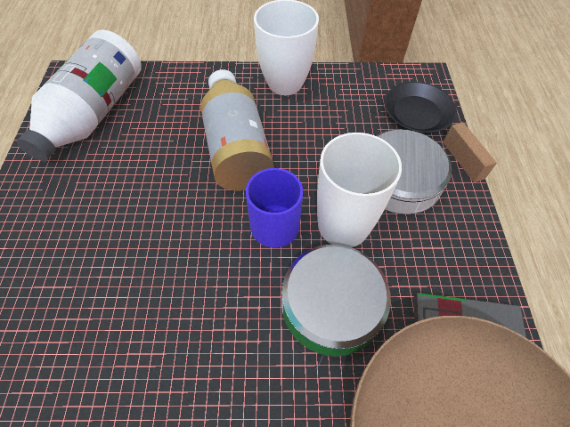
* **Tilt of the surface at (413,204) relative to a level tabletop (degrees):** 90
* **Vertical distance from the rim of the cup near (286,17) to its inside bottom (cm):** 7.9
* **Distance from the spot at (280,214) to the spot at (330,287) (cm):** 7.0
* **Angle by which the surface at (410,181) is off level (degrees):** 0
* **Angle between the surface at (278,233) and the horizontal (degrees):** 89
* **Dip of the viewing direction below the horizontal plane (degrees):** 58
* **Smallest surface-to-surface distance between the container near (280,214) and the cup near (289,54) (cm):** 14.3
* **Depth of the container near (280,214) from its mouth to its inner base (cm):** 5.5
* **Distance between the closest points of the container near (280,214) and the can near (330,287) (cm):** 2.6
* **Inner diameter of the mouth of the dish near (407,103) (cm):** 7.7
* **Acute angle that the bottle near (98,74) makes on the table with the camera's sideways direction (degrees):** 72
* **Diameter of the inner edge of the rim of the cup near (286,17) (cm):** 6.3
